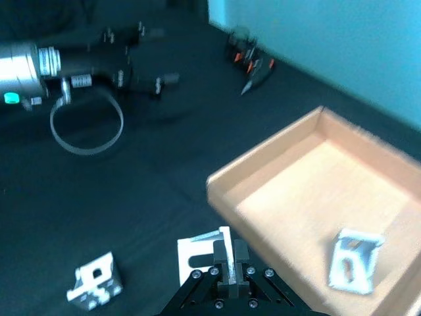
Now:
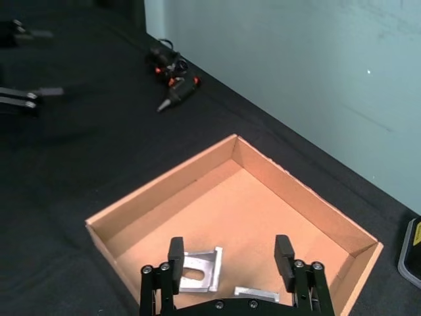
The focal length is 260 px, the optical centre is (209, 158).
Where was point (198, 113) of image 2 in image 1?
[276, 94]
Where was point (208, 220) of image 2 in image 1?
[300, 184]
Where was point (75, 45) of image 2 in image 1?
[159, 42]
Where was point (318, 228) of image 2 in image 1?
[408, 192]
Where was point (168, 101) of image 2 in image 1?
[250, 83]
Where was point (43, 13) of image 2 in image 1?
[127, 19]
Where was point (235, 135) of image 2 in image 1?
[319, 110]
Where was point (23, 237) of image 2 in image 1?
[155, 194]
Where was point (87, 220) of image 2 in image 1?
[209, 178]
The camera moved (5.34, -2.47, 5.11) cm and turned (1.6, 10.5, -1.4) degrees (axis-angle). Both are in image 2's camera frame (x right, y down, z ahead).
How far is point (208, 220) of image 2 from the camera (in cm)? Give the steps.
Match in image 1: (300, 184)
Lens distortion: small
Corrected for the turn = (300, 184) rotated by (-1.6, -10.5, 1.4) degrees = (249, 192)
Shift in x = 249 − 208 = 41 px
Pixels from centre = 249 − 209 = 40 px
Depth = (focal length × move right − pixels from centre × move ahead) / shift = (260 × 5.34 − 40 × 5.11) / 41 = (1388.4 − 204.4) / 41 = 1184 / 41 = 28.9 cm
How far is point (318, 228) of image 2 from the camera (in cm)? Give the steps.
Match in image 1: (408, 192)
Lens distortion: small
Corrected for the turn = (408, 192) rotated by (-1.6, -10.5, 1.4) degrees = (341, 199)
Shift in y = 199 − 228 = -29 px
Pixels from centre = 199 − 158 = 41 px
Depth = (focal length × move down − pixels from centre × move ahead) / shift = (260 × (-2.47) − 41 × 5.11) / (-29) = (-642.2 − 209.51) / (-29) = -851.71 / (-29) = 29.4 cm
